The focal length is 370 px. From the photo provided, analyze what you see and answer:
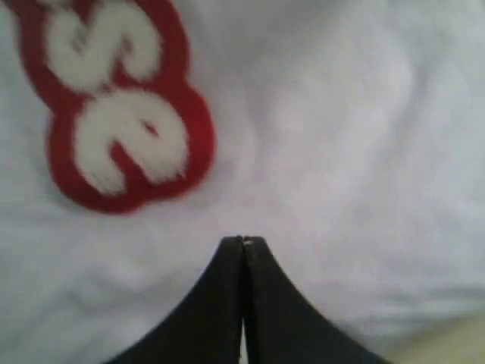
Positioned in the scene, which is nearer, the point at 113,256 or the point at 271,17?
the point at 113,256

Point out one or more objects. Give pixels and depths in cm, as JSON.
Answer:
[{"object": "logo", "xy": [114, 114], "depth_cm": 14.6}]

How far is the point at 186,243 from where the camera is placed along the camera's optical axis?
15.3cm

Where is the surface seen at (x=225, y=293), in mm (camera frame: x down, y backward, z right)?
(28, -83, -3)

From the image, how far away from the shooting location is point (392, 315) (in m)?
0.163

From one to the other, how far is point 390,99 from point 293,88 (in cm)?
4.2

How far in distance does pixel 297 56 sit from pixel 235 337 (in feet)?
0.451

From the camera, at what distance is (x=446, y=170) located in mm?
163

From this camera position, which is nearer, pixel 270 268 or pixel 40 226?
pixel 270 268

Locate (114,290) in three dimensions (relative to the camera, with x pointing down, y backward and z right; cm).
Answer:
(4.9, -14.6, -4.9)

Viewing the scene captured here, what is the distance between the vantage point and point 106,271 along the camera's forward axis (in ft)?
0.478

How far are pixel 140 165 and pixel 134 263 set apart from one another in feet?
0.129

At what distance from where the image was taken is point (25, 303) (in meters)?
0.143

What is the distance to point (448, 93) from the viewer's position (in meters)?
0.158

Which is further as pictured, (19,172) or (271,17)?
(271,17)

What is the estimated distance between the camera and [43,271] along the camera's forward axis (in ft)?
0.471

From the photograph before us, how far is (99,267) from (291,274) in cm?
7.8

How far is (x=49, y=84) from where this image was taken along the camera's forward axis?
0.148 meters
